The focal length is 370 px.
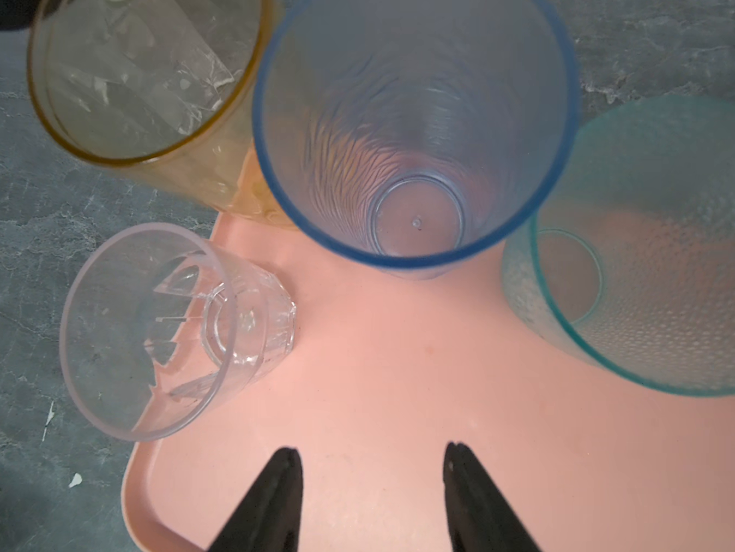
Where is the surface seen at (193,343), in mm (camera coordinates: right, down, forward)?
(-112, 40, 241)

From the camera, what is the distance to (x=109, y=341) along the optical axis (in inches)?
6.97

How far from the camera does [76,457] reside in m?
0.261

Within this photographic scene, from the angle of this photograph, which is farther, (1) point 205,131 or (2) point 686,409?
(2) point 686,409

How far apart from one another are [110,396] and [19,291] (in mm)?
195

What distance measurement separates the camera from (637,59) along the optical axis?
21.6cm

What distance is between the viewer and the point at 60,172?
28.5 centimetres

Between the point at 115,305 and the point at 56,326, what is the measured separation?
144mm

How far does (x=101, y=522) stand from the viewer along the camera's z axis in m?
0.253

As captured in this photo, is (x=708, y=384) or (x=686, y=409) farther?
(x=686, y=409)

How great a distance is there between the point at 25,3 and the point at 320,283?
0.558ft

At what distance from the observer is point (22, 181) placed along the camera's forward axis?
0.291 m

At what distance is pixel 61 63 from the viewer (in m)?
0.120

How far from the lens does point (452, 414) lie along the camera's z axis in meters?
0.216

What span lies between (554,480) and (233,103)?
228 millimetres

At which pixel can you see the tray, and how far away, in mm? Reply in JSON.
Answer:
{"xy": [426, 411], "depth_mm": 219}

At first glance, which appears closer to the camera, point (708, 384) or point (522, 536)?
point (522, 536)

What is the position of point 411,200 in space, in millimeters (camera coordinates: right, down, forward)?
(28, -45, 230)
